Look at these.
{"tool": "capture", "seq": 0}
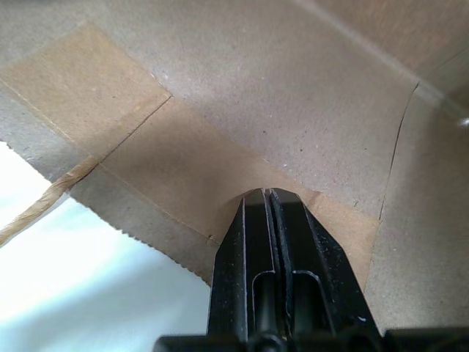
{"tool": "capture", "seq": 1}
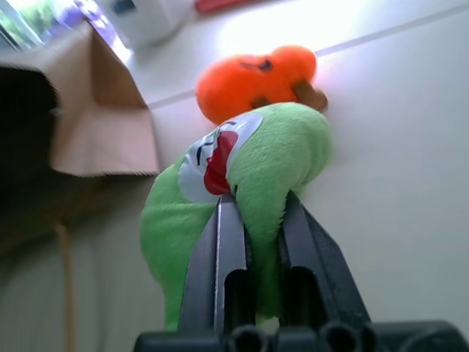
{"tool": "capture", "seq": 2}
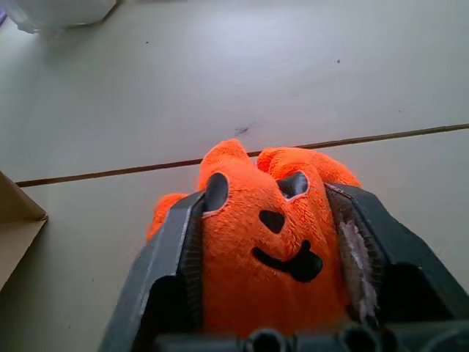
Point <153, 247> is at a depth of 0.073 m.
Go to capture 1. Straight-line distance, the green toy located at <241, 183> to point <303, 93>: 0.151 m.
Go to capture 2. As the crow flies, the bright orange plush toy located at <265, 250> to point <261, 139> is 0.072 m.
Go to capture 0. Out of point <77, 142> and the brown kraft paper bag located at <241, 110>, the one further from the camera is the brown kraft paper bag located at <241, 110>.
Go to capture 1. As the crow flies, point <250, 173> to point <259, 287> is 0.030 m.
